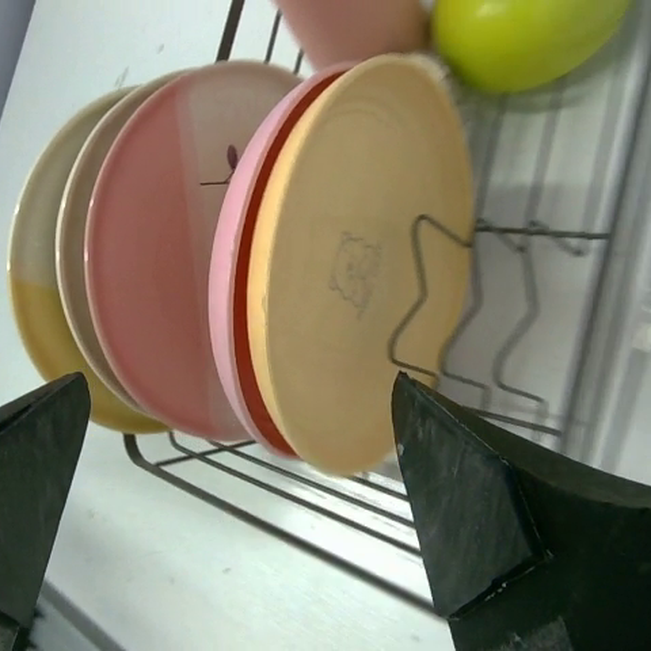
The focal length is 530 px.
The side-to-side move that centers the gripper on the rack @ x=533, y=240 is 6.8in right.
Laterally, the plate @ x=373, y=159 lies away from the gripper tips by 2.3in right.
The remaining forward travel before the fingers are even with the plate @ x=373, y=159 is 5.3in.
